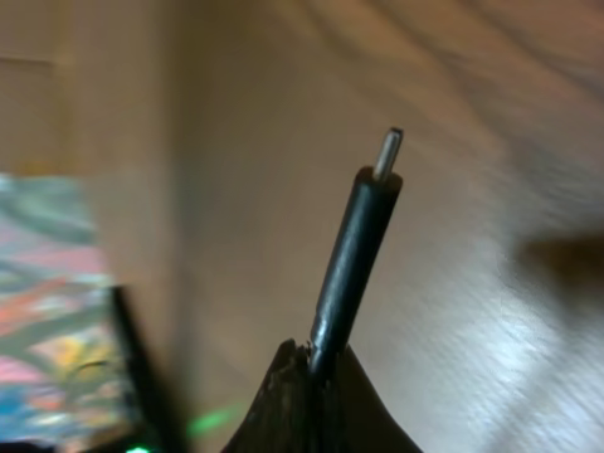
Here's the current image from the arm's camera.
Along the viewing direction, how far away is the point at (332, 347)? 81 millimeters
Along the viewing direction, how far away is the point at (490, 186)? 105 millimeters
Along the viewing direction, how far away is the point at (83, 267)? 934 millimeters
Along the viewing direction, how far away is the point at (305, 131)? 165 millimeters
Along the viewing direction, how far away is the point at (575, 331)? 93 millimeters
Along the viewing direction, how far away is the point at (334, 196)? 156 millimeters
